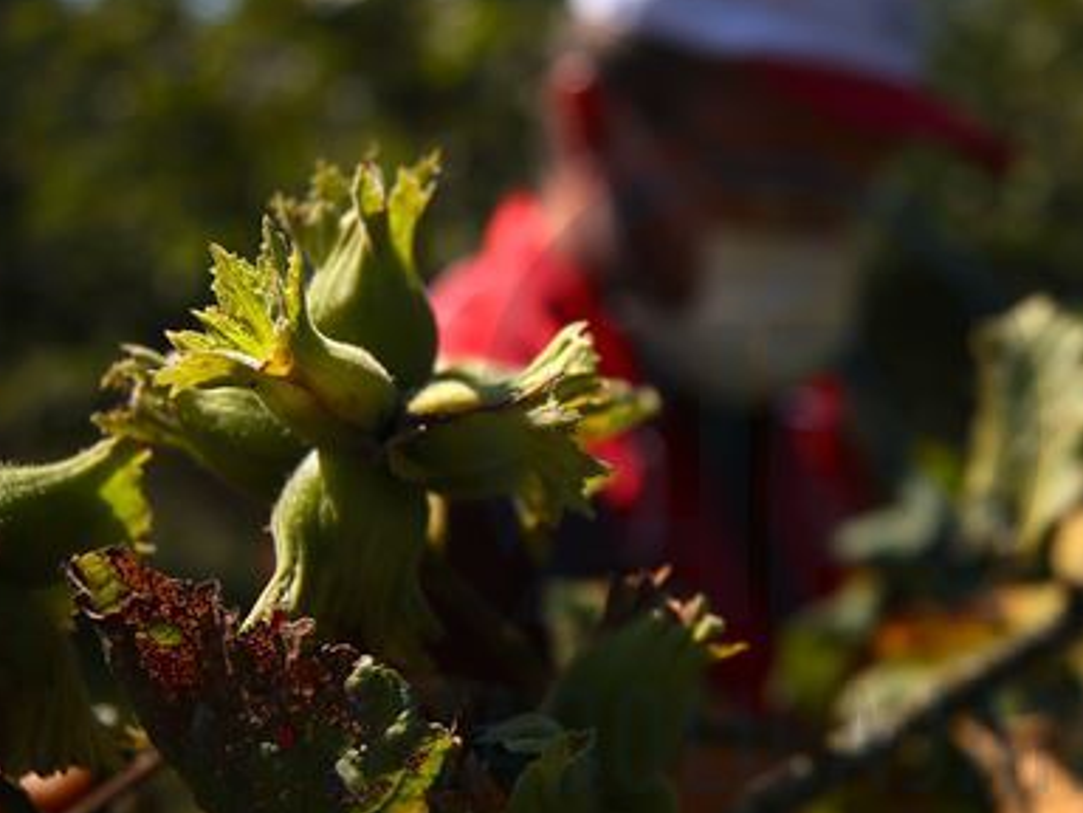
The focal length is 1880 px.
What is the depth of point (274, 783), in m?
0.25
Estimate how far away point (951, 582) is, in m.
0.56
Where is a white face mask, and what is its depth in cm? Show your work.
Pixel: (757, 311)
Edges: (647, 365), (864, 261)
Size in the image = √((864 - 647)² + (365 - 261)²) = 241 px
Physical size ≈ 11.3 cm
Depth = focal length · physical size / size in the image = 1880 · 11.3 / 241 = 88.1 cm
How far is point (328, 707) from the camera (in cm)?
25.2
